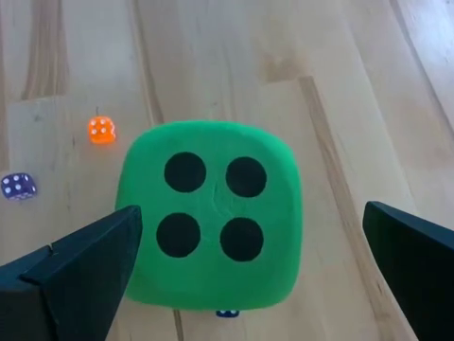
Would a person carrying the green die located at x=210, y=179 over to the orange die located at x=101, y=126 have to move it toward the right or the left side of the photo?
left
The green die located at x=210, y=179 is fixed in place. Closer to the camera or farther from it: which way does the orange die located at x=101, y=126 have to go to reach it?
closer
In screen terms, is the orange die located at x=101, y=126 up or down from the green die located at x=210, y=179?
up
